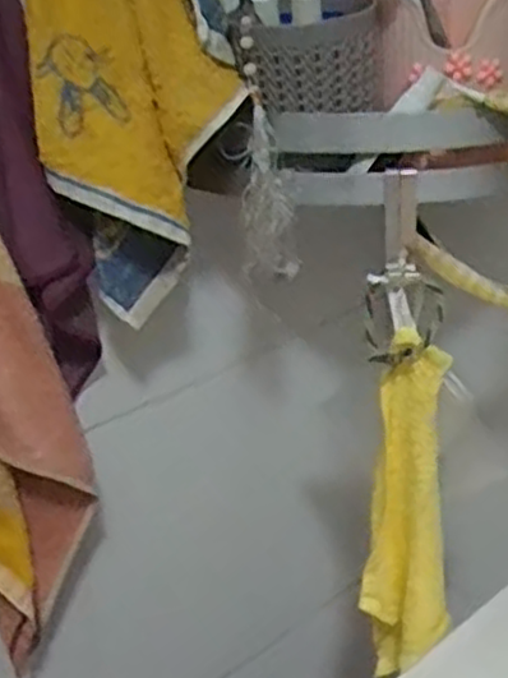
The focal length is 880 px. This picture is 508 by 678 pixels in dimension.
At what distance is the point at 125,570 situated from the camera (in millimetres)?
744

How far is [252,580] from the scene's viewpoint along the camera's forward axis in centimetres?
84.4

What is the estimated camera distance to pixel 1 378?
0.52m

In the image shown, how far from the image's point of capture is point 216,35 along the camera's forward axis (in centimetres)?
51.7

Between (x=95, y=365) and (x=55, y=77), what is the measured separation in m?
0.21

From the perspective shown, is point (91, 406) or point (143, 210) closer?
point (143, 210)

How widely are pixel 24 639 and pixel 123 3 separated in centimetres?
42.5

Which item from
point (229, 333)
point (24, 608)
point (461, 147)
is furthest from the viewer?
point (229, 333)

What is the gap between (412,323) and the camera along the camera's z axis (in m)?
0.57

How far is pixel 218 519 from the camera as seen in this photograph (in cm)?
80.1

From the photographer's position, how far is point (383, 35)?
0.53m

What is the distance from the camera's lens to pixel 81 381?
628 millimetres

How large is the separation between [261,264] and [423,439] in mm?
158

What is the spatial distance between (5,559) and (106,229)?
9.08 inches

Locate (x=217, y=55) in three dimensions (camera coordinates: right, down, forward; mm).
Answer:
(-21, -168, 514)

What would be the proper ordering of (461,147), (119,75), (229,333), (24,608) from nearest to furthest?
(119,75) < (461,147) < (24,608) < (229,333)

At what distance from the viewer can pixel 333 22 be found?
0.51m

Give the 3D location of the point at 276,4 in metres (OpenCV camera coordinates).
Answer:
(0.014, -0.204, 0.527)

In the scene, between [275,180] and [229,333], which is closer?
[275,180]

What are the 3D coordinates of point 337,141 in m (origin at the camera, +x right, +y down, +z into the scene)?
(0.053, -0.125, 0.546)

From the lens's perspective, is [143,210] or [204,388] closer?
[143,210]

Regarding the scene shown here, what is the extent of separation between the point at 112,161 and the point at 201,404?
26.5 cm

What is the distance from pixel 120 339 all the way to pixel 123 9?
0.23 m
